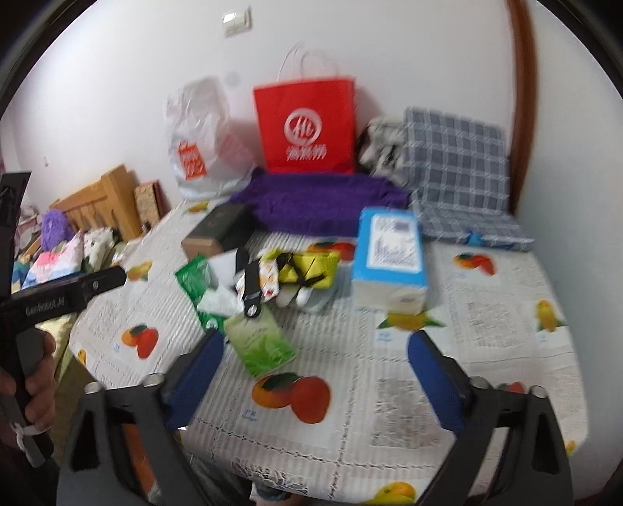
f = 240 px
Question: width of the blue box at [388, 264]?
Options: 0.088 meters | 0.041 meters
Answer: 0.088 meters

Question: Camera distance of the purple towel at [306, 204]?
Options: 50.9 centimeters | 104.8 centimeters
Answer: 50.9 centimeters

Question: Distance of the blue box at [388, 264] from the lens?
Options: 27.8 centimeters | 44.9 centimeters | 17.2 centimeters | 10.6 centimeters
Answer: 27.8 centimeters

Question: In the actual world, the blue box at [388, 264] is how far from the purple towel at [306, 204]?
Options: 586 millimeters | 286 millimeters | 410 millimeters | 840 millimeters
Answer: 286 millimeters

